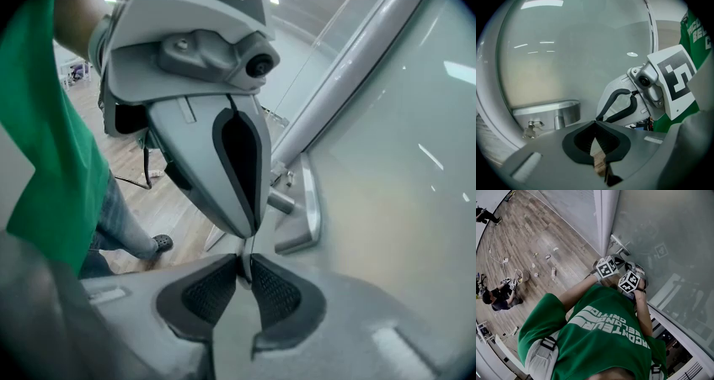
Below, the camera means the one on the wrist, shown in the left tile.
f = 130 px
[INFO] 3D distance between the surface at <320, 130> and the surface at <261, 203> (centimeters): 18.8
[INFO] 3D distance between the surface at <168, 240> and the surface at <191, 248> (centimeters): 19.6
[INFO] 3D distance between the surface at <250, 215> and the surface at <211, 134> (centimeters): 7.4
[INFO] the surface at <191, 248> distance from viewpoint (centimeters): 95.3
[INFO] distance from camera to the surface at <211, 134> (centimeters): 8.8
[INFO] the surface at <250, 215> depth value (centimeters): 11.0
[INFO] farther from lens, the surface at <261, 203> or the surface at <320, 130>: surface at <320, 130>
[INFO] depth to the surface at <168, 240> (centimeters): 87.8
